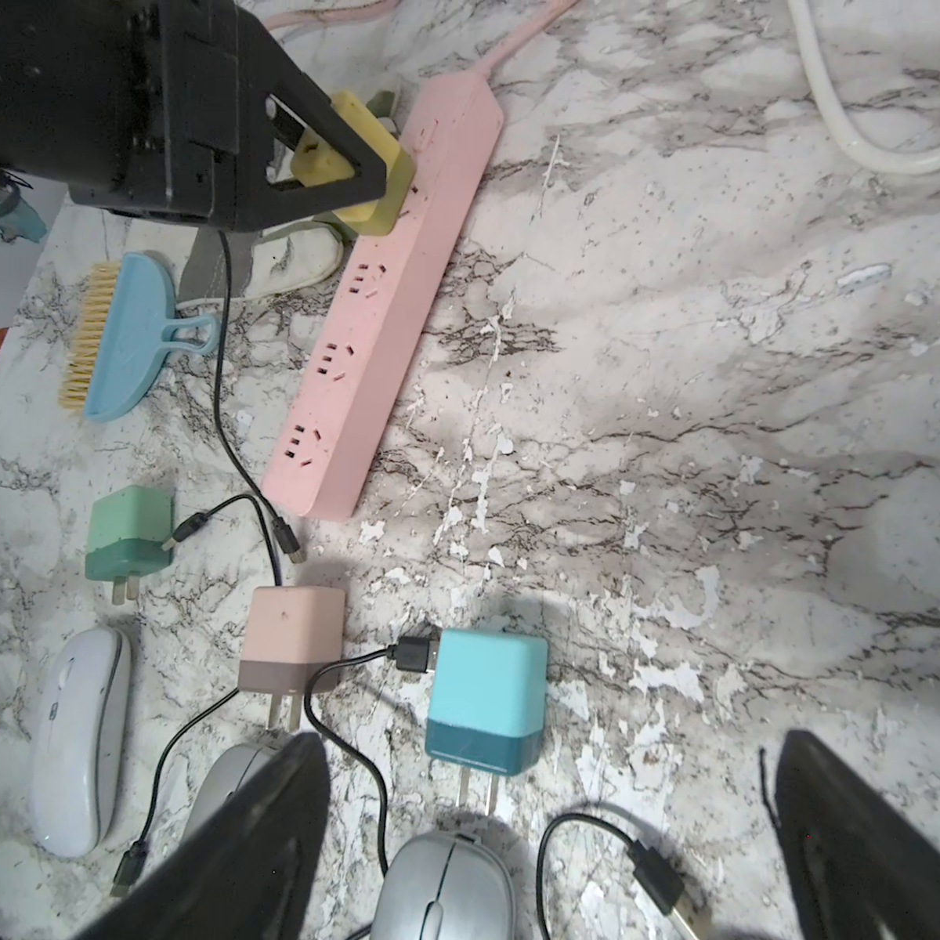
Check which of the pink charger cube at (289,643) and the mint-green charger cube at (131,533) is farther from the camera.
mint-green charger cube
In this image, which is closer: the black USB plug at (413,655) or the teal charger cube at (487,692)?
teal charger cube
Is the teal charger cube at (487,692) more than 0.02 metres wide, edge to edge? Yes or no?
yes
